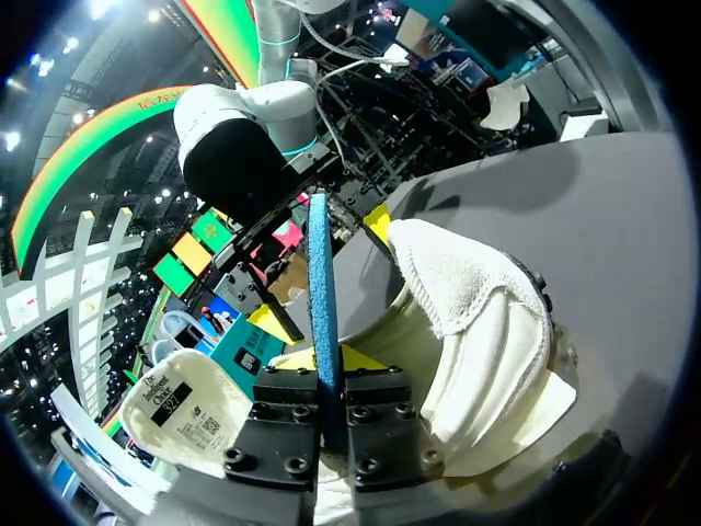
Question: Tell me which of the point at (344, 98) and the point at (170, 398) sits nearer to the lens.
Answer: point at (170, 398)

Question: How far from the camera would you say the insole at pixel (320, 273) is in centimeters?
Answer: 9.1

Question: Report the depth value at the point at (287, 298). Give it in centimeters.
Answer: 303.8

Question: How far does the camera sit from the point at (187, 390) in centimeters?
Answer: 10.3

